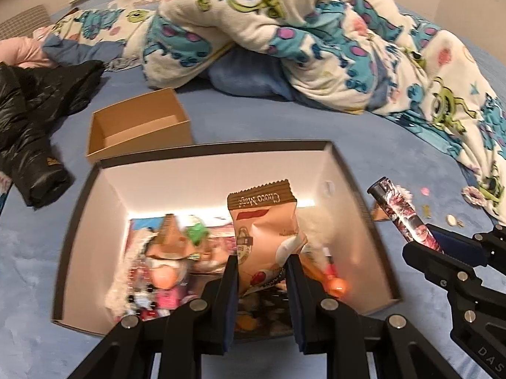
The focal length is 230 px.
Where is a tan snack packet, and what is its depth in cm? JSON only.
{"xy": [268, 234], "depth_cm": 10.8}
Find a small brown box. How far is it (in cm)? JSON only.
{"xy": [153, 121], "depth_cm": 47.4}
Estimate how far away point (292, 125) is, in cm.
49.2
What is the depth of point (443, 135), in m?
0.519
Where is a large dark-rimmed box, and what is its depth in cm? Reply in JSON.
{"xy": [157, 183], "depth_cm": 28.0}
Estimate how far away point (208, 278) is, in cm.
22.2
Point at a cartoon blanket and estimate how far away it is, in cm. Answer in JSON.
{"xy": [342, 41], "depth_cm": 46.8}
